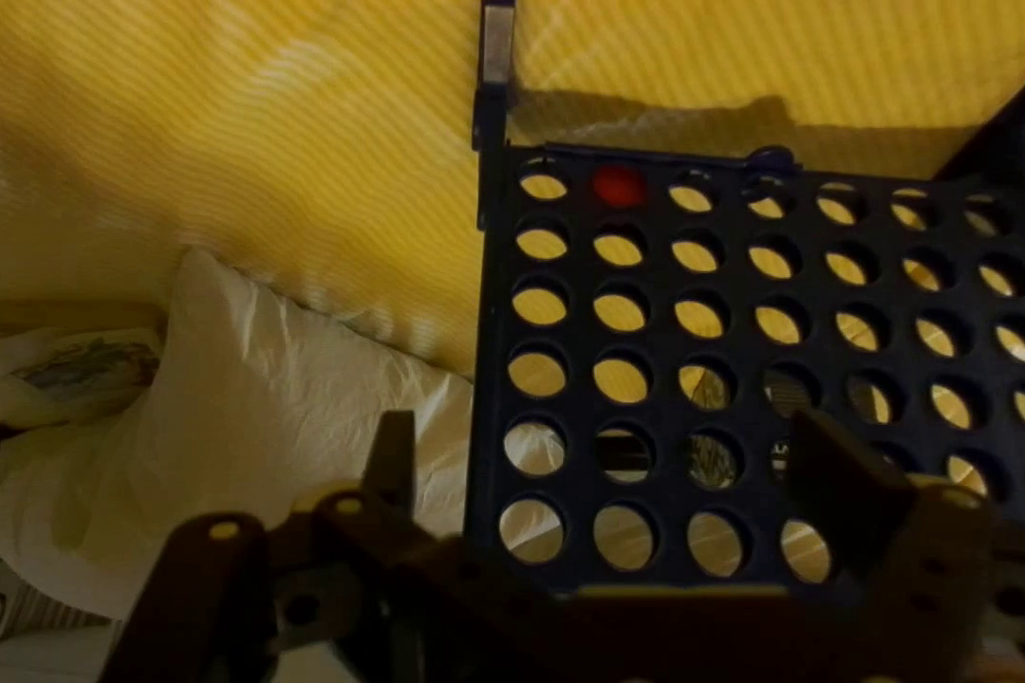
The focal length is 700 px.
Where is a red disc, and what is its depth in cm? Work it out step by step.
Location: (619, 186)
Endpoints: (592, 186), (645, 186)
Span in pixels = 645 - 592 = 53 px
True span ≈ 2.5 cm
Depth = focal length · true span / span in pixels = 700 · 2.5 / 53 = 33.0 cm
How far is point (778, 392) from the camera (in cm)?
28.6
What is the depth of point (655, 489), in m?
0.259
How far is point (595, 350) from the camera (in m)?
0.282
